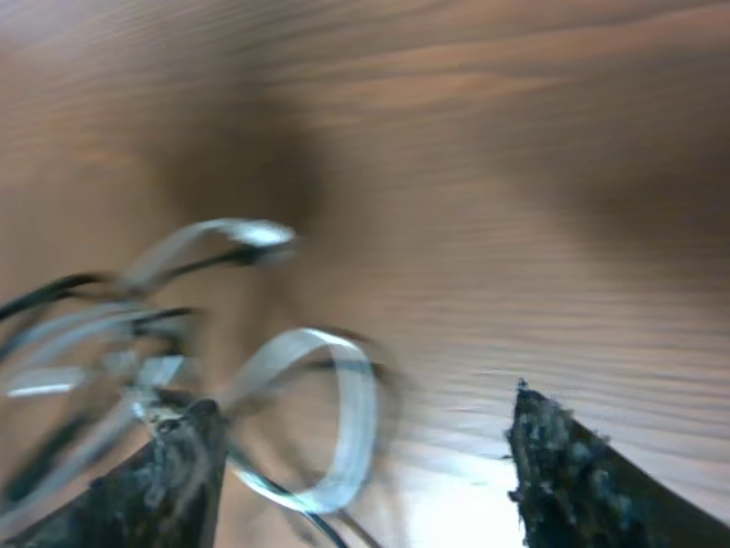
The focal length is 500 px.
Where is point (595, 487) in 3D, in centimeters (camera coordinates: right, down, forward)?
(3.1, 2.9, 6.8)

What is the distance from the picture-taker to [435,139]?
23.5 centimetres

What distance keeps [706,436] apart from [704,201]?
0.082 m

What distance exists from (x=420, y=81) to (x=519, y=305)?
4.70 inches

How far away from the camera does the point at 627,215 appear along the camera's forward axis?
7.49 inches

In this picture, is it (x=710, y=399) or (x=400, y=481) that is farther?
(x=400, y=481)

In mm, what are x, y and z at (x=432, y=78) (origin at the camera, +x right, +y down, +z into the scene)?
(33, -95, 240)

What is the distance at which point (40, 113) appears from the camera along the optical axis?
1.454 ft

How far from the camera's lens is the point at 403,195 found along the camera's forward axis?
0.790 feet

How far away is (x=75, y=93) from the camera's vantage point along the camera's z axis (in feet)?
1.359

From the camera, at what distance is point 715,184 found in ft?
0.580

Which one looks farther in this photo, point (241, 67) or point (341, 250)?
point (241, 67)

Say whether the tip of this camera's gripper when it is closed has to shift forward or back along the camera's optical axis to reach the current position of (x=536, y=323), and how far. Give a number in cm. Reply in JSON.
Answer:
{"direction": "forward", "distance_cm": 10.8}

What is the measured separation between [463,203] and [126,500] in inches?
7.30

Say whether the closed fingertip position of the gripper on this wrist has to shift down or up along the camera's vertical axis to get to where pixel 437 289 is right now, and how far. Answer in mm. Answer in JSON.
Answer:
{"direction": "up", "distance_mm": 27}

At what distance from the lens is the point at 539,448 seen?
3.27 inches

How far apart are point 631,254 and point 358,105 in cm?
15.1

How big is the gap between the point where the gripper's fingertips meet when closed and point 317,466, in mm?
168

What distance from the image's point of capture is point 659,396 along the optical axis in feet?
0.586

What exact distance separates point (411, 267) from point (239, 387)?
12.5 cm

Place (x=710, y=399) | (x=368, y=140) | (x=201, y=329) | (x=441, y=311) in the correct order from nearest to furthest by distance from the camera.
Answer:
(x=710, y=399)
(x=441, y=311)
(x=368, y=140)
(x=201, y=329)

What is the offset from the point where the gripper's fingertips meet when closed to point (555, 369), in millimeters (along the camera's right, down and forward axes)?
(78, 3, 103)

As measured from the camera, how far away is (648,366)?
18.1 cm

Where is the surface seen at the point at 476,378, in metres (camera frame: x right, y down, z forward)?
(0.048, 0.045, 0.213)

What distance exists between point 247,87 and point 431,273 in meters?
0.173

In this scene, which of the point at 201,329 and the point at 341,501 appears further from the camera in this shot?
the point at 201,329

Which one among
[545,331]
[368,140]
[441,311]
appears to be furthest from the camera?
[368,140]
